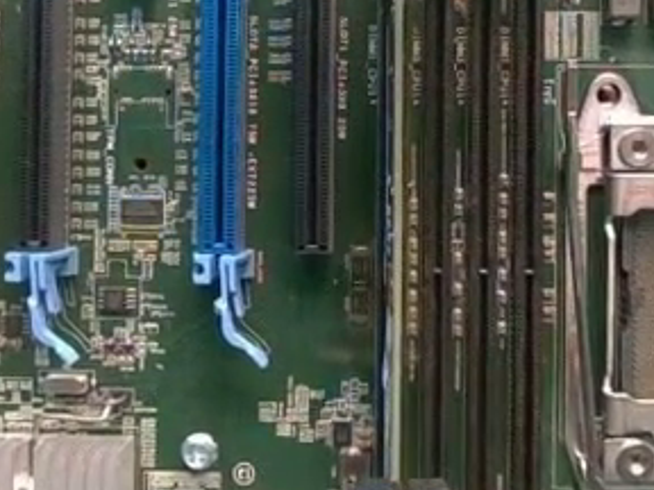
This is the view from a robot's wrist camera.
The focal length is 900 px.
> What distance separates point x=459, y=205 from the camera?
A: 8.0 inches B: 4.1 inches C: 2.1 inches
A: 8.0 inches
> What distance separates point x=141, y=379 from the camera?
A: 81.2 inches B: 17.8 inches C: 8.3 inches D: 38.0 inches
C: 8.3 inches
> What distance separates point x=280, y=334 from the camera?
A: 4.0 inches B: 8.3 inches C: 1.9 inches D: 0.9 inches
B: 8.3 inches
> What distance separates point x=228, y=305 from the camera?
A: 4.6 inches B: 7.7 inches
B: 7.7 inches
> What distance separates point x=516, y=125 from the camera?
A: 3.9 inches B: 8.0 inches C: 33.1 inches D: 16.2 inches
B: 8.0 inches
> What distance separates point x=539, y=393 from the camera?
A: 19.7 inches B: 12.6 inches C: 8.1 inches D: 30.9 inches
C: 8.1 inches
